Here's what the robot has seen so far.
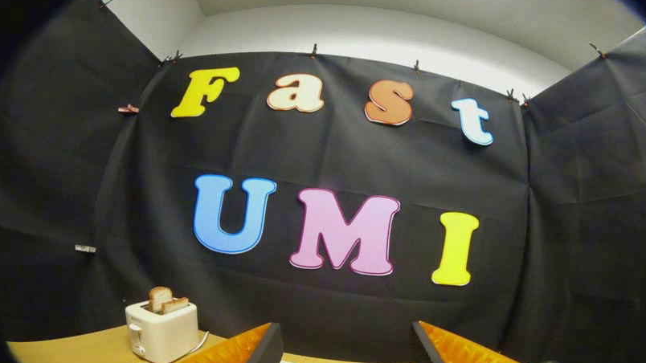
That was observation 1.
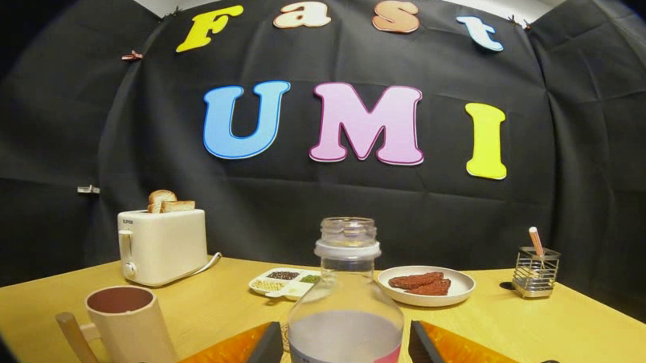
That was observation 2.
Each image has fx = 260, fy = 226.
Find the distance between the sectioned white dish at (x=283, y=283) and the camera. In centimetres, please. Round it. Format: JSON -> {"value_cm": 44}
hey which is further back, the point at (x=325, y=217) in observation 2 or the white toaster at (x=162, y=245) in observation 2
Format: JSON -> {"value": "point at (x=325, y=217) in observation 2"}
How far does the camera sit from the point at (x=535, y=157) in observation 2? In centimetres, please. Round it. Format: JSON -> {"value_cm": 70}
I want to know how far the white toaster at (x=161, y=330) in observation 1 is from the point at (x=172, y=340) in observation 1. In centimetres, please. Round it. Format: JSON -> {"value_cm": 6}
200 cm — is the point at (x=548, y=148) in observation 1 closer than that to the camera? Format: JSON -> {"value": true}
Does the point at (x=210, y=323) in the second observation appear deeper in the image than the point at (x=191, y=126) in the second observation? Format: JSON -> {"value": false}
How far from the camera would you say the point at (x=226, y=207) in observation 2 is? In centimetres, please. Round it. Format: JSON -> {"value_cm": 82}
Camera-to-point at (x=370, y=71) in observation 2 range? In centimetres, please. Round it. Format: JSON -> {"value_cm": 81}
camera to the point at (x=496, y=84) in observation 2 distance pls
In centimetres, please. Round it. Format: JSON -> {"value_cm": 75}
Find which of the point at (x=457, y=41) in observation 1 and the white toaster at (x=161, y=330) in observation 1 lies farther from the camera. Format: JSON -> {"value": "point at (x=457, y=41) in observation 1"}
